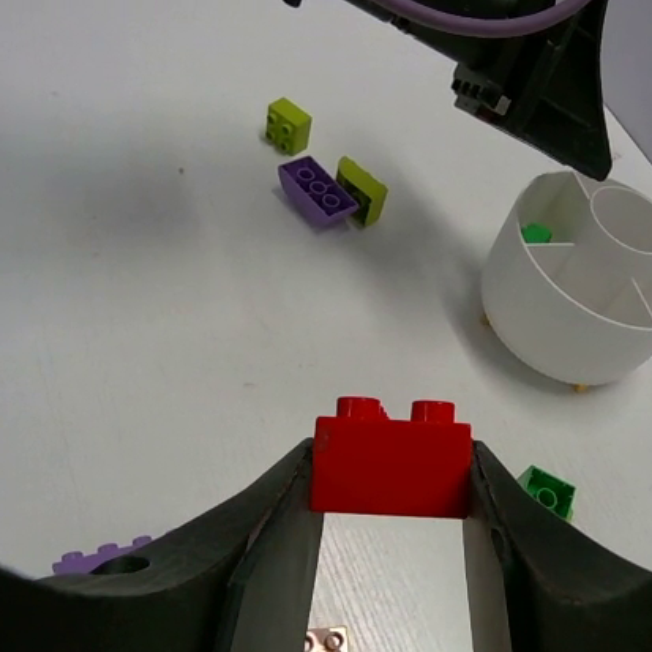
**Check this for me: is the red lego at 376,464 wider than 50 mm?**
No.

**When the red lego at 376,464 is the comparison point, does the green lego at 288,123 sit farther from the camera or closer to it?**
Farther.

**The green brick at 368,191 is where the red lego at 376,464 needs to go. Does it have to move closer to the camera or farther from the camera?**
Farther.

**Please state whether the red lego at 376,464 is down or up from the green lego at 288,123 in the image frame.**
Down.

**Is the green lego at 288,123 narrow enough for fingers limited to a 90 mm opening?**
Yes.

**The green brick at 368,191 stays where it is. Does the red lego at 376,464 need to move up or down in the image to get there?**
Up.

